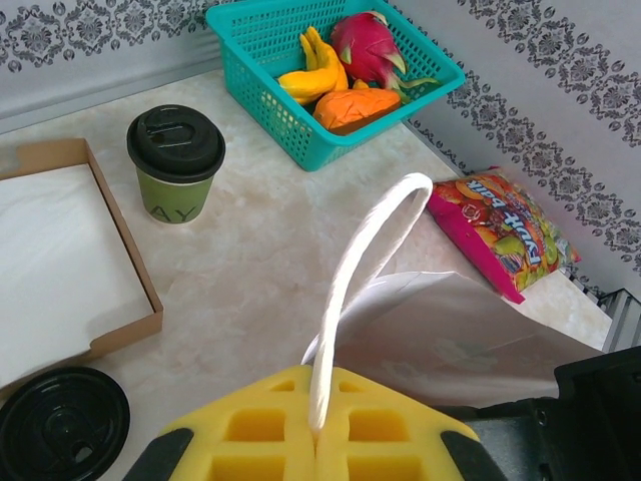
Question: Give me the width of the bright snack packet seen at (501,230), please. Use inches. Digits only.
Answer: 7.4

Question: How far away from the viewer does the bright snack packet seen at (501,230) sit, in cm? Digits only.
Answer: 55.0

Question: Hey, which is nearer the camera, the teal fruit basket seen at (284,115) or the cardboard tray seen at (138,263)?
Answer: cardboard tray

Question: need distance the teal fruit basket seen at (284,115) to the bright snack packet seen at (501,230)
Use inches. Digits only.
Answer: 13.3

